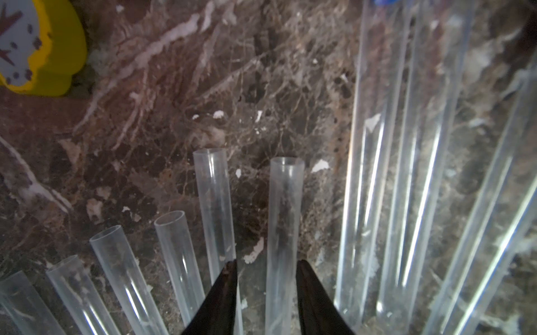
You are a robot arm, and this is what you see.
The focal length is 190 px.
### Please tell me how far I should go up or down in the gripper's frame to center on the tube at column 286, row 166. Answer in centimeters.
The up/down move of the end effector in its own frame that lines it up with the tube at column 286, row 166 is 4.4 cm up.

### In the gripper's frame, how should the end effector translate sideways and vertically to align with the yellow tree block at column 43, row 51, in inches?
To line the gripper up with the yellow tree block at column 43, row 51 in its own frame, it should move 3.9 in to the left and 3.6 in up.

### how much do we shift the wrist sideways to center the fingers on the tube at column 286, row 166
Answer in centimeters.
For the tube at column 286, row 166: 1.1 cm to the right.

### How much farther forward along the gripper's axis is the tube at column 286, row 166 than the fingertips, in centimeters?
That'd be 2.0 cm.

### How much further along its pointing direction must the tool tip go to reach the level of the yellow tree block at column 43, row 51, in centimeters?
About 3.3 cm along the axis.

